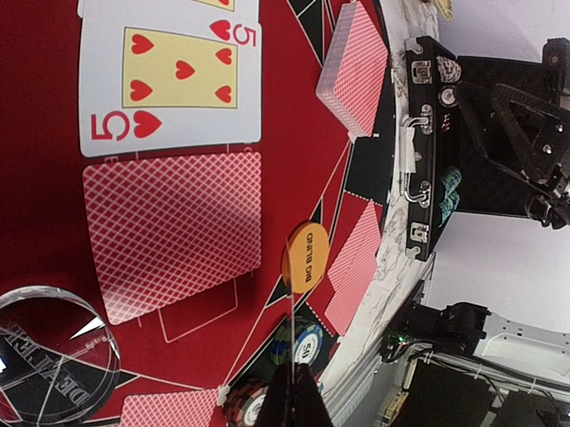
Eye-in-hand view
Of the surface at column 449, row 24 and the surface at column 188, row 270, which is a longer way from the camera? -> the surface at column 449, row 24
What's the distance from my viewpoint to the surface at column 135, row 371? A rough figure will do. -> 0.11 m
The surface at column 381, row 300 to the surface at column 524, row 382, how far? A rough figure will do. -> 0.60 m
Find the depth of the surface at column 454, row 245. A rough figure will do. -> 0.62 m
